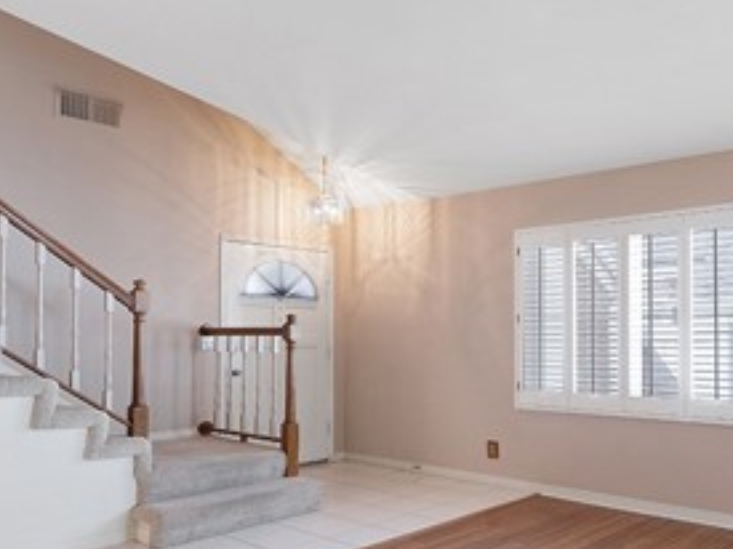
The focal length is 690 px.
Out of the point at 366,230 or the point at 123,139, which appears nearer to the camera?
the point at 123,139

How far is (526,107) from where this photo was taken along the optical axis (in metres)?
4.29

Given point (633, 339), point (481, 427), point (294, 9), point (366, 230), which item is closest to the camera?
point (294, 9)

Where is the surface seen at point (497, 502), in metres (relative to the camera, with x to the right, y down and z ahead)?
(0.98, 1.70, 4.92)

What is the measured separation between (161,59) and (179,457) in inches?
102

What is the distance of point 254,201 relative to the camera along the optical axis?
6400mm

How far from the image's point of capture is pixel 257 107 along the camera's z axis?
5.29 meters

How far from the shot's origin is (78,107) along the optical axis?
551 centimetres

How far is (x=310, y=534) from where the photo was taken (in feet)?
14.0

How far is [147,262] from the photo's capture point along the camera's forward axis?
18.9 ft

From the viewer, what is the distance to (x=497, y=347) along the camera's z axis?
18.4ft

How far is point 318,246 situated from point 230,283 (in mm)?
1015

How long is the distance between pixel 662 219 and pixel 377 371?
3036 mm

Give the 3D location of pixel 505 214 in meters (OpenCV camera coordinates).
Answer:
(1.17, -0.49, 5.65)

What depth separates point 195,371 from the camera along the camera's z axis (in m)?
5.94

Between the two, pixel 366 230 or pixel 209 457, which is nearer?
pixel 209 457

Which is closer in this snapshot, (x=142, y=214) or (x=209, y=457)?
(x=209, y=457)

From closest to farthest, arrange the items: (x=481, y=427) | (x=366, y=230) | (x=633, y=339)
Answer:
(x=633, y=339) < (x=481, y=427) < (x=366, y=230)

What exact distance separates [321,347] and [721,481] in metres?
3.80

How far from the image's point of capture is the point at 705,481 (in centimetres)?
424

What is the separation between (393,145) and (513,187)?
1.08 metres

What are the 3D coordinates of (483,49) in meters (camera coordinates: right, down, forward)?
(0.66, -1.21, 3.78)

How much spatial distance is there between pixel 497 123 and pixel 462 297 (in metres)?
1.78
